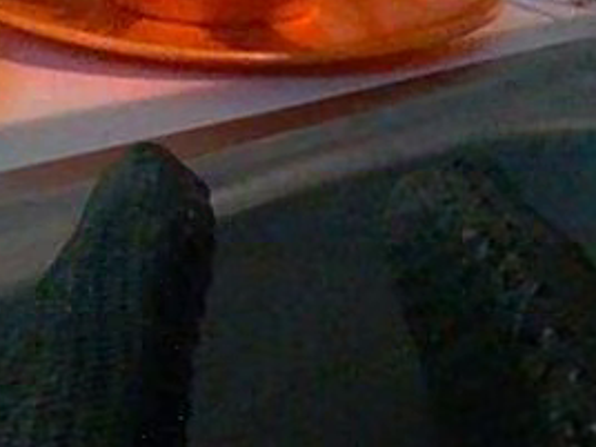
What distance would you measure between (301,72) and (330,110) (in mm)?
33

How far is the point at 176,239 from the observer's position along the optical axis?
86 mm

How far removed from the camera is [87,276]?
7.6 cm

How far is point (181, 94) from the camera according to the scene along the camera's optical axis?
288 millimetres

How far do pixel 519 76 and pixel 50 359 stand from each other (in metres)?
0.290

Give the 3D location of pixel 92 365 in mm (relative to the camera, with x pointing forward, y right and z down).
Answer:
(67, -15, 10)

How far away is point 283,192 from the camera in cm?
24.3

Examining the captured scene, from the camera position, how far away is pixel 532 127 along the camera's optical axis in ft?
0.975

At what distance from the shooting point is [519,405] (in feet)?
0.232

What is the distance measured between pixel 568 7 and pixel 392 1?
0.110 m

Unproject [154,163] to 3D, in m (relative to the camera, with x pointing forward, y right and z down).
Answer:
(0.099, -0.016, -0.007)

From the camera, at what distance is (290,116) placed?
10.93 inches

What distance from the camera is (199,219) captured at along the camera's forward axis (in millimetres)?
95

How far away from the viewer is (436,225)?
9.1 centimetres

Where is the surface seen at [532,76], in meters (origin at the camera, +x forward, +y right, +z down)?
(0.333, 0.086, -0.055)

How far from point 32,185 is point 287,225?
6.8 cm
